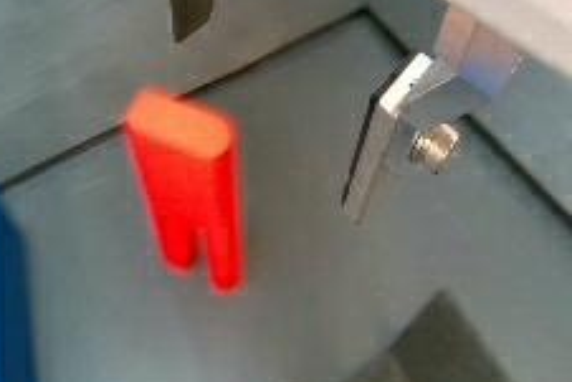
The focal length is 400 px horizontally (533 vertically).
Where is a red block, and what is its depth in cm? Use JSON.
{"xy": [183, 153], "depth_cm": 18.0}
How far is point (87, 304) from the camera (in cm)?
25.2
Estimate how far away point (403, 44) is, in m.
0.351
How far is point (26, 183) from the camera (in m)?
0.301
